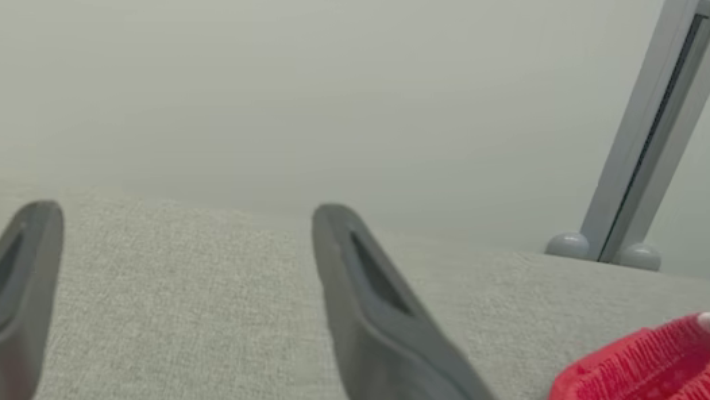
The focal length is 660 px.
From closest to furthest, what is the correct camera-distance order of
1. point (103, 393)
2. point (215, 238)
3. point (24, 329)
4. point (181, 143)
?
point (24, 329) < point (103, 393) < point (215, 238) < point (181, 143)

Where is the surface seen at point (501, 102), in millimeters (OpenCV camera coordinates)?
(144, -99, 711)

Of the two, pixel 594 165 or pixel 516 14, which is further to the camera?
pixel 594 165

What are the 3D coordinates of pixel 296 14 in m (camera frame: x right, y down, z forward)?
(-0.058, -0.188, 0.670)

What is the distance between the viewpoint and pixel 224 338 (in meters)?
0.308

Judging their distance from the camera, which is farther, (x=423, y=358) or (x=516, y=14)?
(x=516, y=14)

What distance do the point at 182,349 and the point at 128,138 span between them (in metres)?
0.495

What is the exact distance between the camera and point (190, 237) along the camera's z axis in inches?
15.47

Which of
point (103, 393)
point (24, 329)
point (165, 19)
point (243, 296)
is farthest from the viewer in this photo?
point (165, 19)

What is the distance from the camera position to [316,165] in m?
0.747

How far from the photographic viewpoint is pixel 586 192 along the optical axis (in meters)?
0.758

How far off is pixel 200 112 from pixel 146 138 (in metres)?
0.074

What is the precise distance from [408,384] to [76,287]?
28.8 cm

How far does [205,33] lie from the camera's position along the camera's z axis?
0.679m

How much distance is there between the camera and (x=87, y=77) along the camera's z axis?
70.1cm

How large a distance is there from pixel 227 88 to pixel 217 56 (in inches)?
1.47

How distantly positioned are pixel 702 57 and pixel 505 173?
205 mm

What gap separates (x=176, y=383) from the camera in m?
0.275

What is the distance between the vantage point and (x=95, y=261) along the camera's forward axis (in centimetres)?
34.8

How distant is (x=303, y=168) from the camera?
749 millimetres

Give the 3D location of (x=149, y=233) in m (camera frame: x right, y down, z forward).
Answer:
(-0.123, 0.021, 0.388)

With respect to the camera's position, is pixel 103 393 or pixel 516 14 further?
pixel 516 14

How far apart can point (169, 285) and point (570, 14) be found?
0.497 metres
